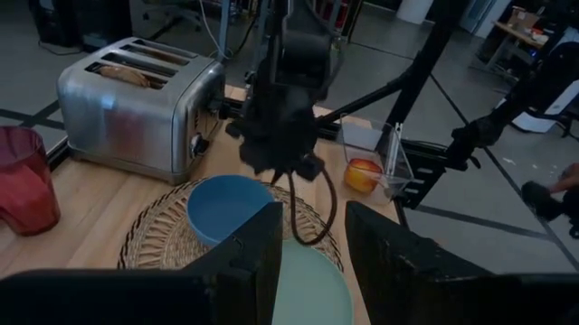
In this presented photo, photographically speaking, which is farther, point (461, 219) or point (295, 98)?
point (461, 219)

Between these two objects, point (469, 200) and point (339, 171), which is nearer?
point (339, 171)

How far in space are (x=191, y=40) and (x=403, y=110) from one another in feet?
10.490

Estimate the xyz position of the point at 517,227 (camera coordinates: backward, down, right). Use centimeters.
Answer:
(-228.5, 48.9, 178.8)

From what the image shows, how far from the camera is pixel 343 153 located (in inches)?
32.74

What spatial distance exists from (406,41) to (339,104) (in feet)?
10.734

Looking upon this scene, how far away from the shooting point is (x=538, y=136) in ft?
12.597

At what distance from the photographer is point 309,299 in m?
0.463

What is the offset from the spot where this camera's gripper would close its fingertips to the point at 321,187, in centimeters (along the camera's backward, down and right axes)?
(-59.1, 3.4, 6.2)

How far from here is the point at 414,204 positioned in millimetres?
992

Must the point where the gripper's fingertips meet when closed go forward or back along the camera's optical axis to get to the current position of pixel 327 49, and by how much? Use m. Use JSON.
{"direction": "forward", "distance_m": 0.284}

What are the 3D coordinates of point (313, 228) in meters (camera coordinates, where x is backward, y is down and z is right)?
(-0.595, 0.129, 0.045)

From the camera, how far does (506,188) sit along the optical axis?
2672 millimetres

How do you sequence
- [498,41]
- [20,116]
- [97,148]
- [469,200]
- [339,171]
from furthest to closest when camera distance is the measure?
[498,41] → [469,200] → [20,116] → [339,171] → [97,148]

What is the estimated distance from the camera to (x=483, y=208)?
2352mm

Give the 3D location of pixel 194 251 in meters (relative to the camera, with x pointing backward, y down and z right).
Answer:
(-0.493, 0.146, -0.164)

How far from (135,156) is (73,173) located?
4.81 inches

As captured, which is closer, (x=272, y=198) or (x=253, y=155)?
(x=253, y=155)

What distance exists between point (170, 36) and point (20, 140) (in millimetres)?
3353

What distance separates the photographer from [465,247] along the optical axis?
6.482ft

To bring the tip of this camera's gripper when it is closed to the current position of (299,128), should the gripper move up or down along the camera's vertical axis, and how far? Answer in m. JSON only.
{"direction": "up", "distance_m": 0.067}

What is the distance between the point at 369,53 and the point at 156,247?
483.1cm

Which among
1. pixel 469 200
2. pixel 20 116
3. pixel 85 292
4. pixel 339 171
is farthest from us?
pixel 469 200

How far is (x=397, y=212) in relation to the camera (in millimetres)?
700

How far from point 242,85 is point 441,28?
7.905ft

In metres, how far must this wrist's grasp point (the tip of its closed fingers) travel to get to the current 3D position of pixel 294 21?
0.360

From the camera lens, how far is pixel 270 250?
75mm
